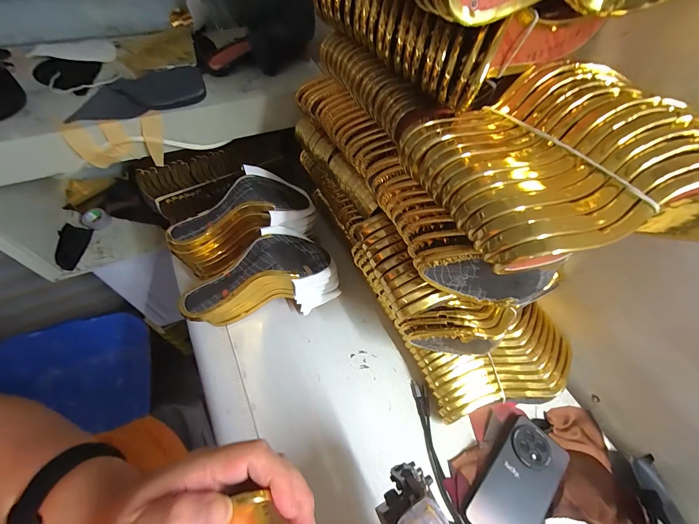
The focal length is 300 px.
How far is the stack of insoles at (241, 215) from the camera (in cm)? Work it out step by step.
Edges: (195, 276), (301, 188)
Physical span ≈ 23.0 cm
Span in the image = sqrt((301 - 195)^2 + (276 - 188)^2) = 138 px
Distance = focal length * physical span / span in the image = 300 * 23.0 / 138 = 50.0 cm
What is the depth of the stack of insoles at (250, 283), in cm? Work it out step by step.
Edges: (180, 299), (338, 276)
Physical span ≈ 25.4 cm
Span in the image = sqrt((338 - 180)^2 + (299 - 276)^2) = 160 px
Distance = focal length * physical span / span in the image = 300 * 25.4 / 160 = 47.6 cm
